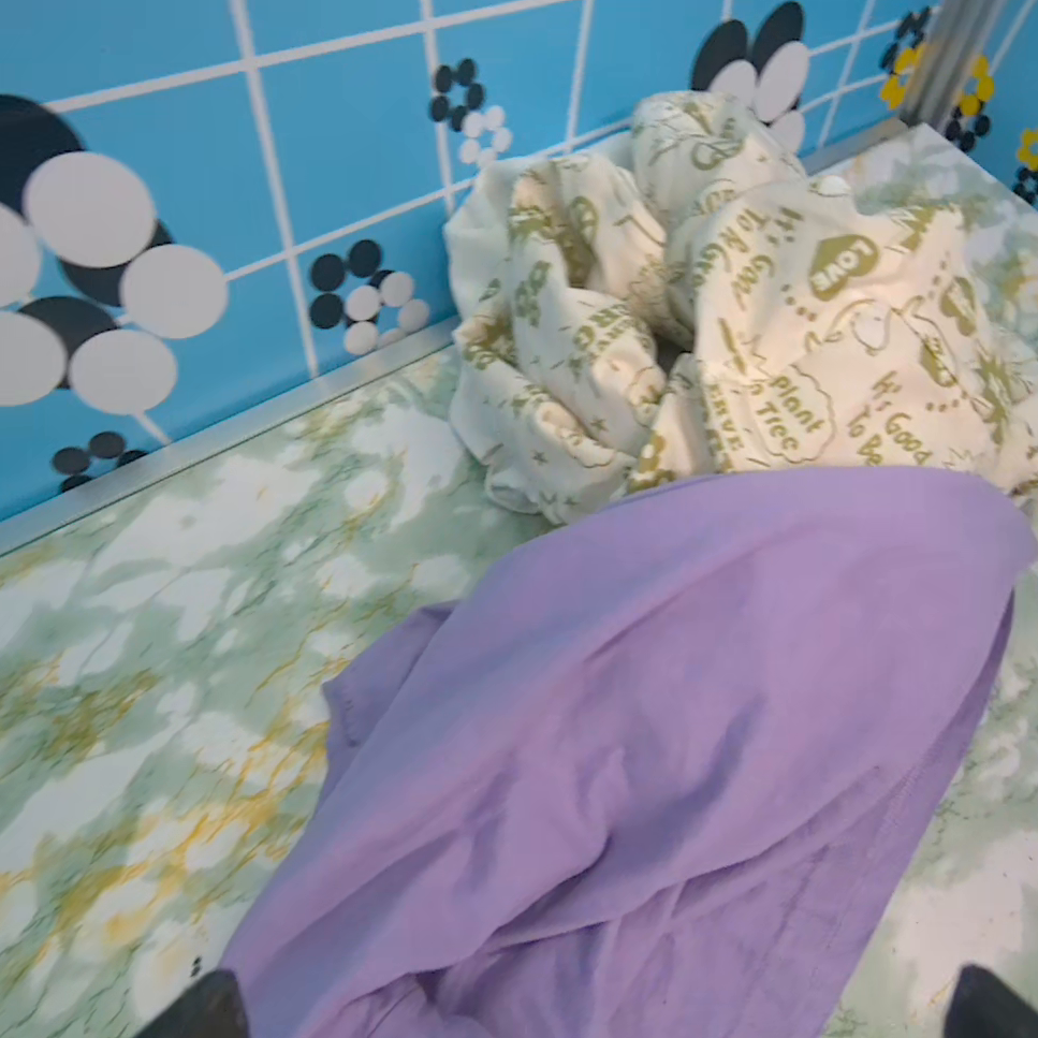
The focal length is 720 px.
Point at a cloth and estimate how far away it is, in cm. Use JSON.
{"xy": [644, 757], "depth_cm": 32.5}
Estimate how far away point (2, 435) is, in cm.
41.2
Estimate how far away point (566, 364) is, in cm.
34.0
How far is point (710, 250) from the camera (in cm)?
32.7
